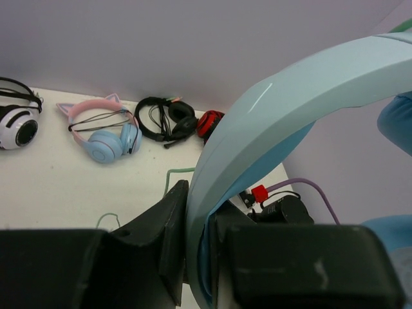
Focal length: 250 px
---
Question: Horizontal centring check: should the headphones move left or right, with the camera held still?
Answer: Right.

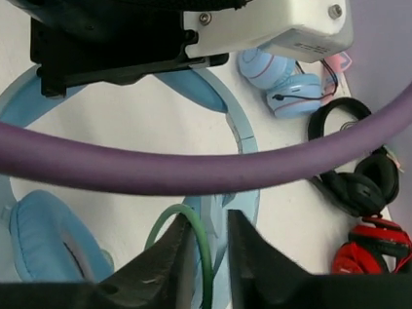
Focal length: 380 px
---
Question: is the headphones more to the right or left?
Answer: Right.

